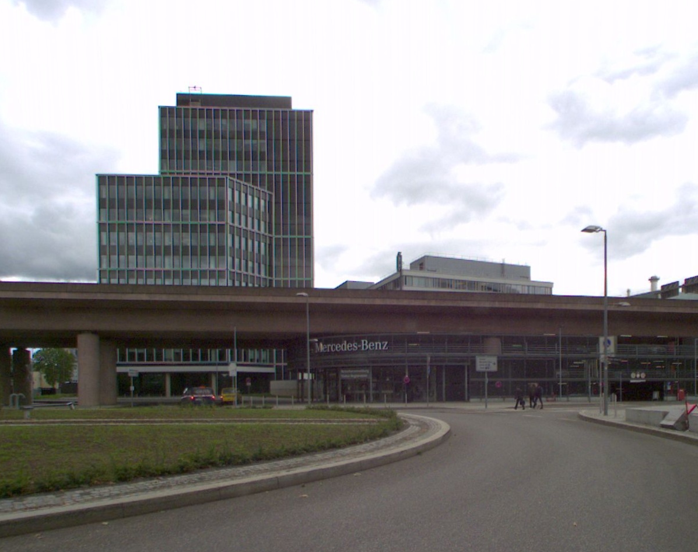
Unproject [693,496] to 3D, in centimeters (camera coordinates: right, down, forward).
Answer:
(475, 292, 686)

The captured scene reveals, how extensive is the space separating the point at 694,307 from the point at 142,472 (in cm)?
7010

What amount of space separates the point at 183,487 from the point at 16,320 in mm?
62566

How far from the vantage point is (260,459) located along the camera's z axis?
9.80m

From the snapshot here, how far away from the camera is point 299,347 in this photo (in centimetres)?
6634

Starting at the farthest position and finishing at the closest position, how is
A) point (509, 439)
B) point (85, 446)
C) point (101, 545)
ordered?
1. point (509, 439)
2. point (85, 446)
3. point (101, 545)

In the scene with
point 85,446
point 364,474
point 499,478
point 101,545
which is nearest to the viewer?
point 101,545

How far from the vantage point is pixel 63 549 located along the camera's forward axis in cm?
531

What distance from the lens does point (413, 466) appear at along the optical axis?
10070 millimetres

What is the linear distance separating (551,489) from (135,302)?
57.9 m

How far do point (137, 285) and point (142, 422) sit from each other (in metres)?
44.3

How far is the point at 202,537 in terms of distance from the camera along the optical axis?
18.5 ft

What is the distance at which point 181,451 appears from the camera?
410 inches

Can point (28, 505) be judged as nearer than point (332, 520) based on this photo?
No

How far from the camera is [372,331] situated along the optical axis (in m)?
63.3

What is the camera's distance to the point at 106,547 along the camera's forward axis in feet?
17.6

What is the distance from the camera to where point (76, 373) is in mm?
61291

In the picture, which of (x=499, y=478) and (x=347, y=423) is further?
(x=347, y=423)

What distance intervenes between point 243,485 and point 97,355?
60.5 meters

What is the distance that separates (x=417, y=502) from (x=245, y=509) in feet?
7.10

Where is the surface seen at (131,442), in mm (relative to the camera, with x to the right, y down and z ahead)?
(-4223, 3249, 11345)

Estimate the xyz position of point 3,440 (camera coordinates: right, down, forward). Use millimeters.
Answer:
(-6352, 3071, 11045)

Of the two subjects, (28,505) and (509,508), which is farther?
(28,505)
